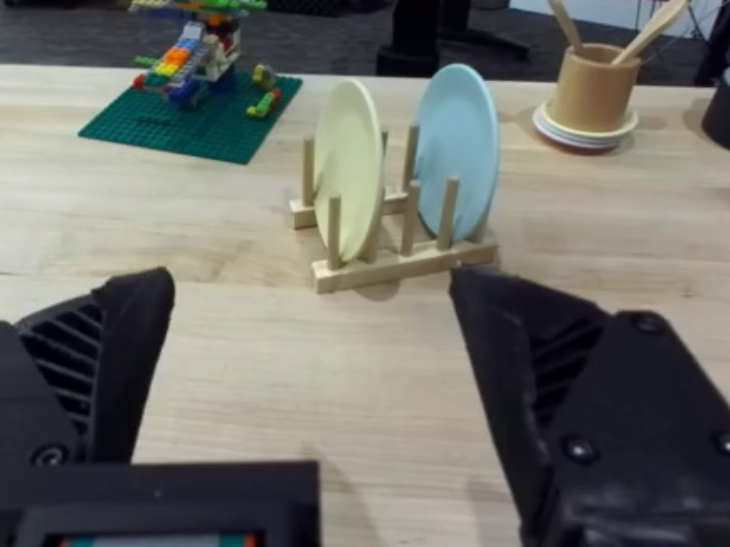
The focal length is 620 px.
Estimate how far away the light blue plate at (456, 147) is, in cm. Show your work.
True span ≈ 11.1 cm
Opposite edges: (456, 64), (456, 241)
Apparent span = 241 − 64 = 177 px
Distance from the camera = focal length × true span ÷ apparent span = 620 × 11.1 ÷ 177 = 38.9 cm
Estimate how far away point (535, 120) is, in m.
0.545
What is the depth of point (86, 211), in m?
0.465
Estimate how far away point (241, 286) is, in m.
0.403
